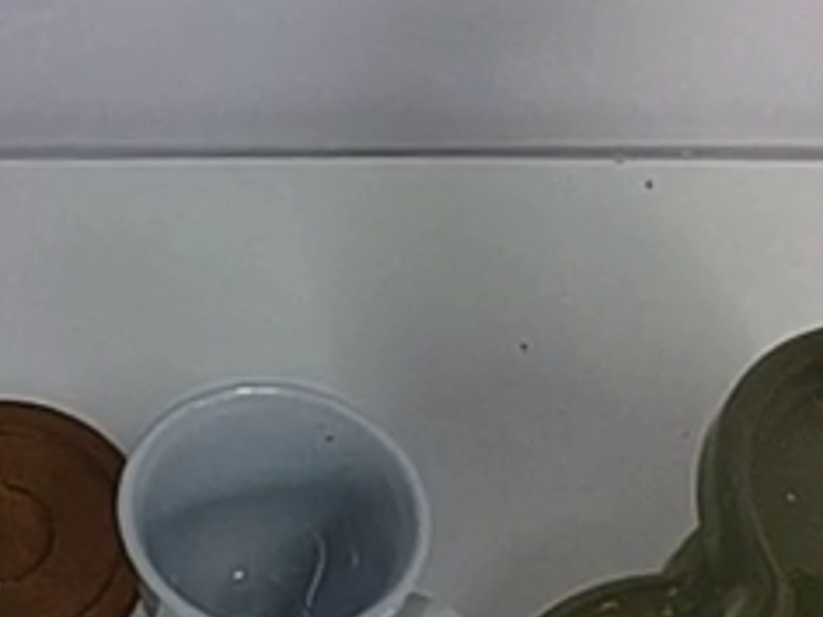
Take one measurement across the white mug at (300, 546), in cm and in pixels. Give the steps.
Actual span ≈ 8.3 cm
Edge pixels: (140, 584), (428, 517)
Apparent span = √((428 - 140)² + (584 - 517)²) = 296 px
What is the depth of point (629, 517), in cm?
45.4
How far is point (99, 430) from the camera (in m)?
0.436
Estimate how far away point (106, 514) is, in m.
0.402
